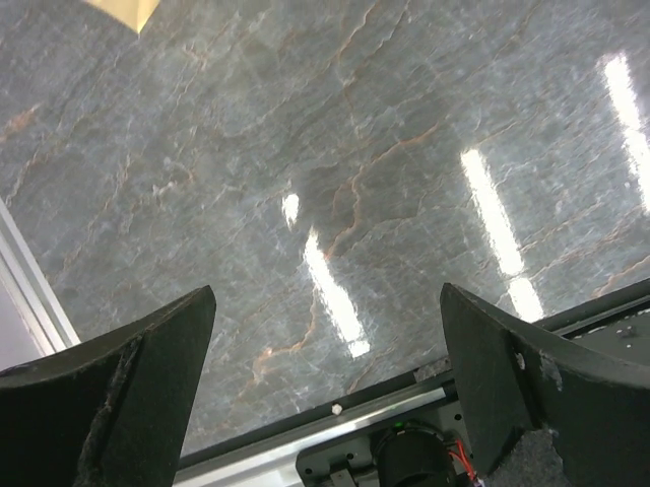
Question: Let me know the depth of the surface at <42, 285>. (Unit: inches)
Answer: 13.5 inches

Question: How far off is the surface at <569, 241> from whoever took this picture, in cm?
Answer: 32.2 centimetres

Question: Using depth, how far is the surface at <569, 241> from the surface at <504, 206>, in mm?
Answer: 62 millimetres

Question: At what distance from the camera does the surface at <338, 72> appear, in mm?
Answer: 307 millimetres

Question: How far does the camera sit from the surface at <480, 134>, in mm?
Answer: 311 millimetres

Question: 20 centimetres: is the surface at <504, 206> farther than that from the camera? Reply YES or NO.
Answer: YES

